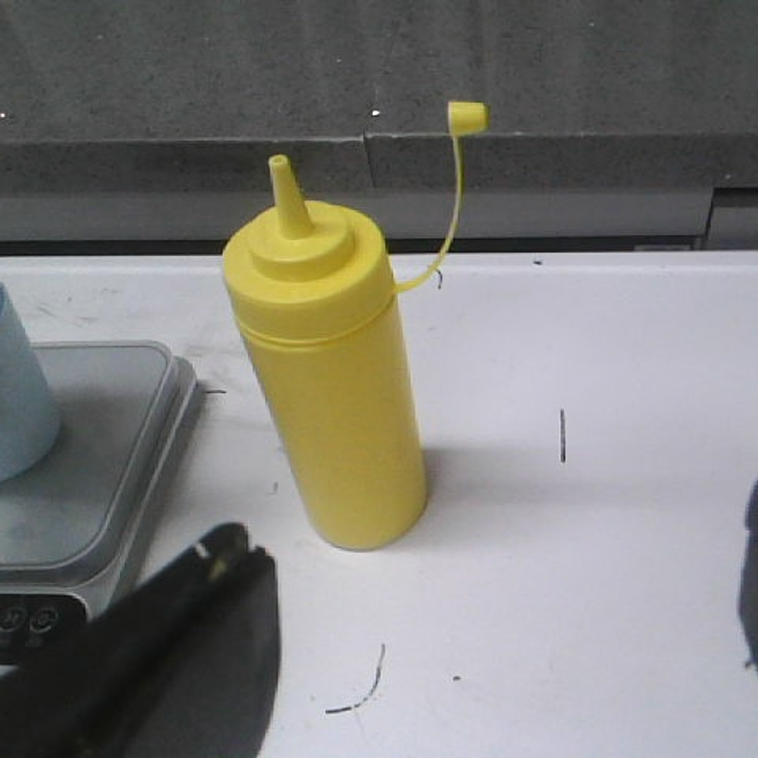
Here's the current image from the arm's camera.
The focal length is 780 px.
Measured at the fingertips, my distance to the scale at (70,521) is 317 millimetres.
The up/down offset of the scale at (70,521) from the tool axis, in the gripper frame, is 126 millimetres down.
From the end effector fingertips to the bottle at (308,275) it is 184 millimetres.
